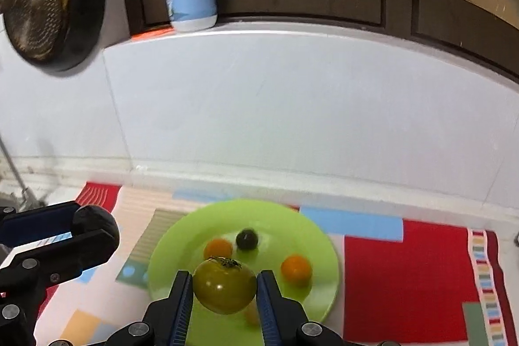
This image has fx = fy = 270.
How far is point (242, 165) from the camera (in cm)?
37.6
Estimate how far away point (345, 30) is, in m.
0.247
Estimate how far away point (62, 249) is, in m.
0.101
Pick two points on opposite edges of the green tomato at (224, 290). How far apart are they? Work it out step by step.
True span ≈ 2.5 cm
Edge pixels: (224, 259), (224, 315)
Apparent span = 315 − 259 = 56 px
